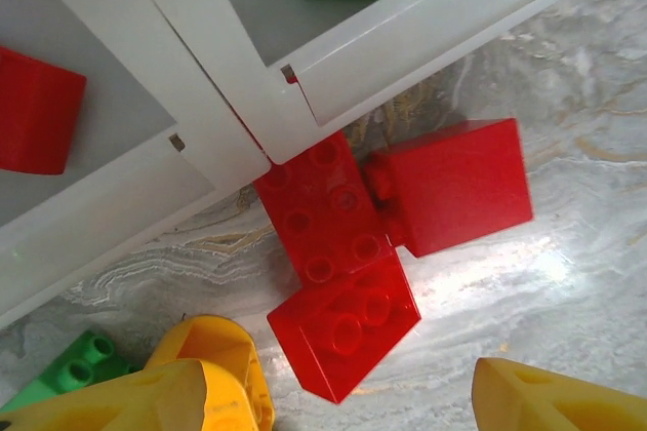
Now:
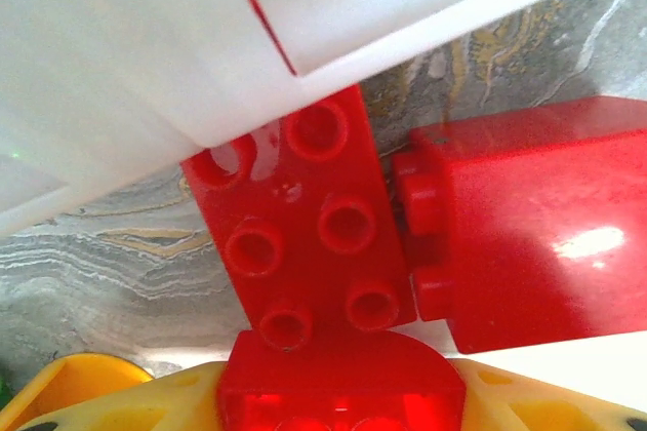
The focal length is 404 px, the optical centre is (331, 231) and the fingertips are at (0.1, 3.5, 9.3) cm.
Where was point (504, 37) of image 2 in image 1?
[411, 97]
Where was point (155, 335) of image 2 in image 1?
[224, 310]
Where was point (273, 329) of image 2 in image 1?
[313, 270]
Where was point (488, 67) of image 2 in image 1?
[406, 113]
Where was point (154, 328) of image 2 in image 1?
[223, 305]
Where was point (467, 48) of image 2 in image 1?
[392, 105]
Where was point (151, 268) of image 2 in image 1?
[221, 262]
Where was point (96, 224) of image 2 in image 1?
[185, 237]
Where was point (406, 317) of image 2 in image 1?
[385, 251]
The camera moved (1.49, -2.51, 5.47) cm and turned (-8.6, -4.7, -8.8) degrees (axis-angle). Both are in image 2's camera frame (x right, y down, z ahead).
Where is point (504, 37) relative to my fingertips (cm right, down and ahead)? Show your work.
Match in image 1: (411, 97)
Lens distortion: small, but the shift is too small to rely on once the turn is undone
Estimated depth ≈ 7.5 cm
Right of the camera = (x − centre x) × depth ÷ focal length = (504 − 331) × 7.5 ÷ 404 = 3.2 cm
Down from the camera = (y − centre y) × depth ÷ focal length = (37 − 231) × 7.5 ÷ 404 = -3.6 cm
From the fingertips = (right, down, depth) − fingertips = (3.2, -3.6, 7.5) − (0.1, 3.5, 9.3) = (3.1, -7.1, -1.8) cm
Would closing now pinch that exact spot? no
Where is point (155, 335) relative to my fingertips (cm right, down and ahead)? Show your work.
Match in image 1: (224, 310)
Lens distortion: small
With the camera's turn undone = (224, 310) rotated by (8.6, 4.7, 8.8) degrees = (254, 234)
Disparity in y = 234 − 335 = -101 px
Pixels from centre = 234 − 231 = 3 px
Depth = (focal length × move down − pixels from centre × move ahead) ÷ disparity = (404 × (-2.51) − 3 × 5.47) ÷ (-101) = (-1014.04 − 16.41) ÷ (-101) = -1030.45 ÷ (-101) = 10.2 cm
Right of the camera = (x − centre x) × depth ÷ focal length = (155 − 331) × 10.2 ÷ 404 = -4.4 cm
Down from the camera = (y − centre y) × depth ÷ focal length = (335 − 231) × 10.2 ÷ 404 = 2.6 cm
From the fingertips = (right, down, depth) − fingertips = (-4.4, 2.6, 10.2) − (0.1, 3.5, 9.3) = (-4.5, -0.9, 0.9) cm
Would closing now pinch that exact spot? maybe
